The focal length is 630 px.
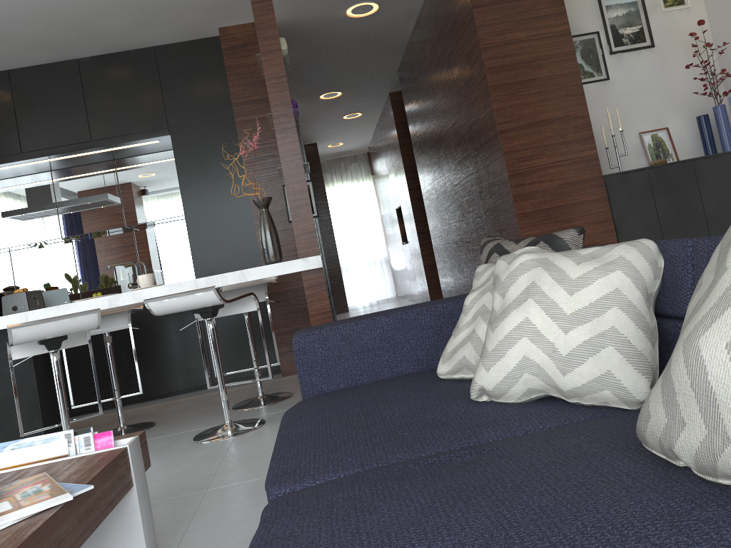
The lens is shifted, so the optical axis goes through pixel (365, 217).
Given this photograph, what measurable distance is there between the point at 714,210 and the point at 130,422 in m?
3.73

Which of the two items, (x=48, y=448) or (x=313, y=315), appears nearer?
(x=48, y=448)

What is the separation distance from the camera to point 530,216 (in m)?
3.61

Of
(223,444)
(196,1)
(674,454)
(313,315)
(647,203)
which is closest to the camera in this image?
(674,454)

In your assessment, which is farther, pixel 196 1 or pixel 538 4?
pixel 196 1

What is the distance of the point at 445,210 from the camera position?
5.45 meters

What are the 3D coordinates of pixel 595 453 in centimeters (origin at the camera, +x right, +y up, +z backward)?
(37, -38, -101)

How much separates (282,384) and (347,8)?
2.74 metres

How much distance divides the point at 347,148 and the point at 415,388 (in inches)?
349

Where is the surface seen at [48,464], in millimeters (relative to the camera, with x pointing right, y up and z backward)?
(-800, -621, -1589)

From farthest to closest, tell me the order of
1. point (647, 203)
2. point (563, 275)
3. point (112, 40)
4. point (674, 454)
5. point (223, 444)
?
point (112, 40)
point (647, 203)
point (223, 444)
point (563, 275)
point (674, 454)

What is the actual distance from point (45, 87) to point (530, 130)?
3.45m

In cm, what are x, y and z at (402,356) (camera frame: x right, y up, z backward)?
(12, -46, -207)

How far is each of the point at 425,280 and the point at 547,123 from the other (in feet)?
12.7

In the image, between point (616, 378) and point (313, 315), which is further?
point (313, 315)

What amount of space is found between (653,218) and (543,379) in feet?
8.92

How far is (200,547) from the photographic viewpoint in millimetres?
1744

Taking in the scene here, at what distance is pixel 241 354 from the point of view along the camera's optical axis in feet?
14.9

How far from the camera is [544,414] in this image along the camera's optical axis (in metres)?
1.31

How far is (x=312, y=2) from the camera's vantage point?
4462 mm

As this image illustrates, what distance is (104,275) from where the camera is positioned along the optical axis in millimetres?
5172

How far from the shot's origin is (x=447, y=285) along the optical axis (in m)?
5.99

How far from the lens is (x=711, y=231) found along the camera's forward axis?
12.2 ft
